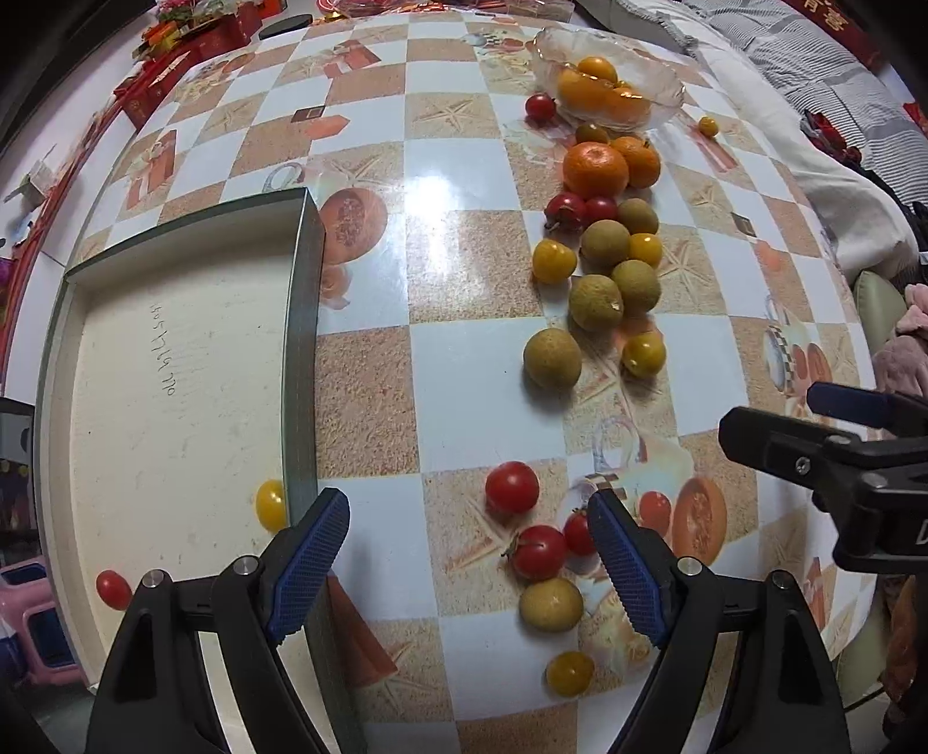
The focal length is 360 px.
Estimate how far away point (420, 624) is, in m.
0.134
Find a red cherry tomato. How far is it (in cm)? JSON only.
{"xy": [510, 488], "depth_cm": 13.2}
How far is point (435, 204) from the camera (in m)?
0.174
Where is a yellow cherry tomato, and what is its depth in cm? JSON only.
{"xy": [552, 260], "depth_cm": 15.3}
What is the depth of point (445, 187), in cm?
17.7
